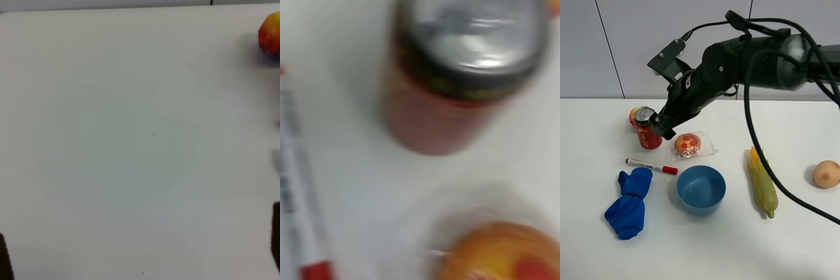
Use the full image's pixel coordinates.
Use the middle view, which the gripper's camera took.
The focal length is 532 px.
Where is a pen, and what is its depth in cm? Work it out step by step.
Position in the image: (295, 198)
Endpoints: (281, 207), (317, 199)
Size in the image = sqrt((317 - 281)^2 + (207 - 199)^2) = 37 px
True size ≈ 1.8 cm
Distance from the camera = focal length * true size / size in the image = 532 * 1.8 / 37 = 25.9 cm
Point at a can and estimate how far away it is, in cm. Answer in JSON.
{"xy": [463, 38], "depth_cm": 18.5}
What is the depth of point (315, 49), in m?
0.291
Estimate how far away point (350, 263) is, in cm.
26.7
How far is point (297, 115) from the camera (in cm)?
28.1
